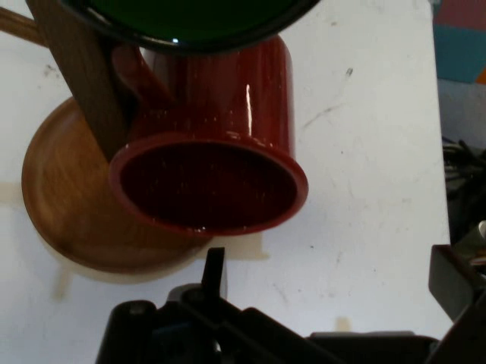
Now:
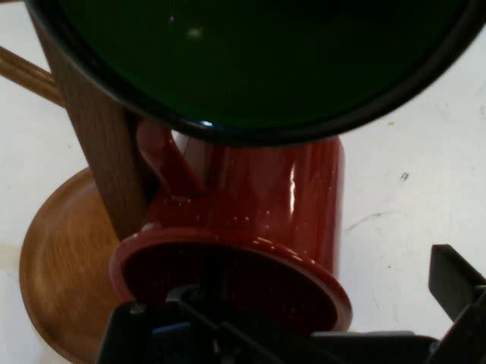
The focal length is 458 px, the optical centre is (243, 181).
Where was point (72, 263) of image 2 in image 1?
[69, 189]
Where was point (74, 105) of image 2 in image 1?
[54, 41]
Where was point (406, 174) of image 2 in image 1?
[351, 70]
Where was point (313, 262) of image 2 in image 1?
[272, 145]
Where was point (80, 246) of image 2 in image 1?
[73, 174]
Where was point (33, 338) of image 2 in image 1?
[48, 257]
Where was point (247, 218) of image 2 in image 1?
[215, 118]
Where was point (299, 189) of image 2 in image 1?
[254, 90]
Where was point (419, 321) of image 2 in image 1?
[370, 192]
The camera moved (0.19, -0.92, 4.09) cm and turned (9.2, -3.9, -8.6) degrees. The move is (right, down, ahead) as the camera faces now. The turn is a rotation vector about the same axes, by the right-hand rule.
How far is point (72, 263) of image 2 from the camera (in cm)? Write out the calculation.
Match in image 1: (69, 189)
Lens distortion: small
Corrected for the turn = (69, 189) rotated by (-9.2, 3.9, 8.6) degrees = (97, 238)
Parallax in x = 97 − 72 = 25 px
Pixels from centre = 97 − 243 = -146 px
Depth = (focal length × move right − pixels from centre × move ahead) / parallax = (458 × 0.19 − (-146) × 4.09) / 25 = (87.02 − (-597.14)) / 25 = 684.16 / 25 = 27.4 cm
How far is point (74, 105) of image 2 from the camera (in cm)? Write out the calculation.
Match in image 1: (54, 41)
Lens distortion: small
Corrected for the turn = (54, 41) rotated by (-9.2, 3.9, 8.6) degrees = (112, 98)
Parallax in x = 112 − 74 = 38 px
Pixels from centre = 112 − 243 = -131 px
Depth = (focal length × move right − pixels from centre × move ahead) / parallax = (458 × 0.19 − (-131) × 4.09) / 38 = (87.02 − (-535.79)) / 38 = 622.81 / 38 = 16.4 cm
